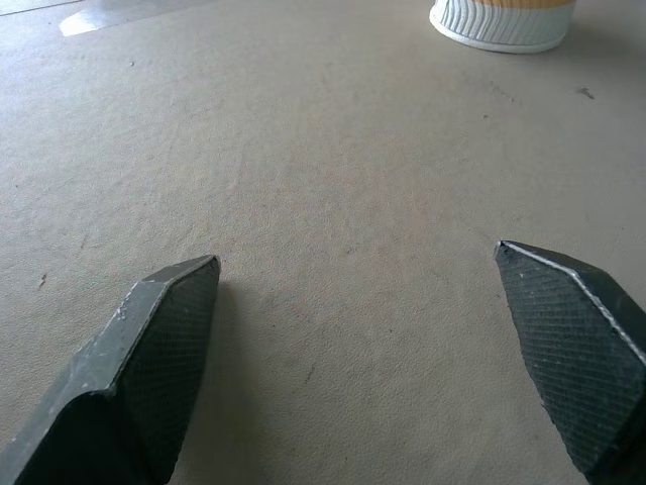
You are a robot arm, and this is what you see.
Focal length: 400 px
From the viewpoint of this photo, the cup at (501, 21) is 18.7 cm away.
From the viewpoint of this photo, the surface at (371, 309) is 10.1 cm away.
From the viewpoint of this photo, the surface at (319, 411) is 8.8 cm away.
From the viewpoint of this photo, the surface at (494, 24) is 18.9 cm away.
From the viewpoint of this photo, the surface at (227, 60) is 18.1 cm away.
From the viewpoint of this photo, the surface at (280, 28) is 20.4 cm away.
